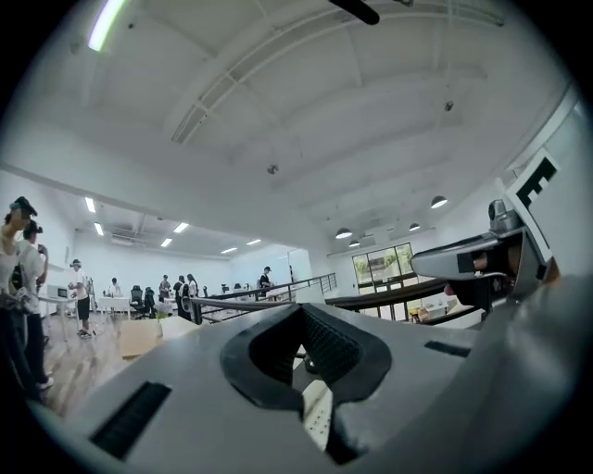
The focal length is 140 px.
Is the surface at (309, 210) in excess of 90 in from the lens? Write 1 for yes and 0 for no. 1
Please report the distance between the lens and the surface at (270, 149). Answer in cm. 257.5 cm
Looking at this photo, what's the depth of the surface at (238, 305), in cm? 118.8 cm
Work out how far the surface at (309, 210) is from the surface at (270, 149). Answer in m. 3.013 m
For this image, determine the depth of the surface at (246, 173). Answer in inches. 121.1 in
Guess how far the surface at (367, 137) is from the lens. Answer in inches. 98.2 in
